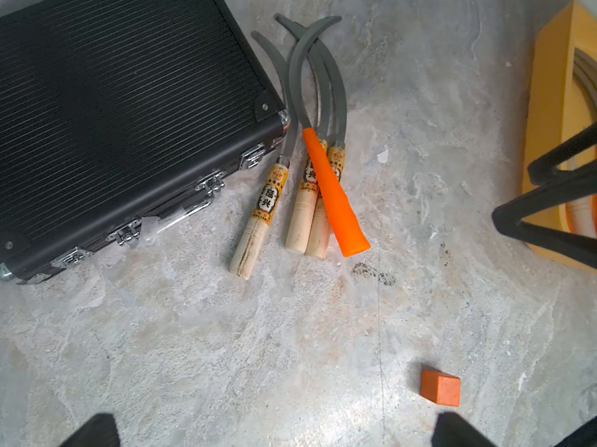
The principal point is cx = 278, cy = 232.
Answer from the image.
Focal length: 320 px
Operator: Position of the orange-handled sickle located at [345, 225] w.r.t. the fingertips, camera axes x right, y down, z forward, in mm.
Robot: (75, -66, 242)
